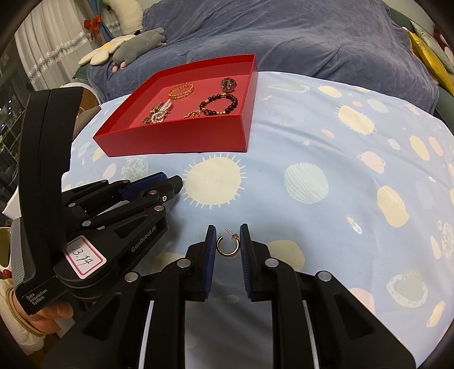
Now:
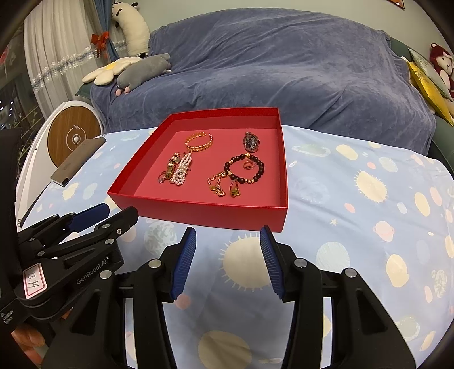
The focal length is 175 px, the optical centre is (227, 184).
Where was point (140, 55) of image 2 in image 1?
[135, 33]
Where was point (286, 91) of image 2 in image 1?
[277, 51]
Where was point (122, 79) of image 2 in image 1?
[117, 56]
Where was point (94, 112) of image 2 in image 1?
[92, 91]
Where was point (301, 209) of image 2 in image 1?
[268, 131]
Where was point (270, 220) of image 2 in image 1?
[229, 132]
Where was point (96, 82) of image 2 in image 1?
[91, 63]
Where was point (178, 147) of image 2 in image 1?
[162, 98]
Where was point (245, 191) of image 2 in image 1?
hidden
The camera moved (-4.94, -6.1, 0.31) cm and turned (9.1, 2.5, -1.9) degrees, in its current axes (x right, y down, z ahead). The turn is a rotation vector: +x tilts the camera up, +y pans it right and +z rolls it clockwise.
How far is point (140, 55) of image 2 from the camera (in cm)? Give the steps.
In image 1: (135, 33)
Lens distortion: too large to triangulate
Estimated depth ≈ 121.4 cm
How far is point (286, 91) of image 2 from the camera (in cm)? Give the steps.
In image 1: (277, 51)
Lens distortion: too large to triangulate
Estimated depth ≈ 63.8 cm
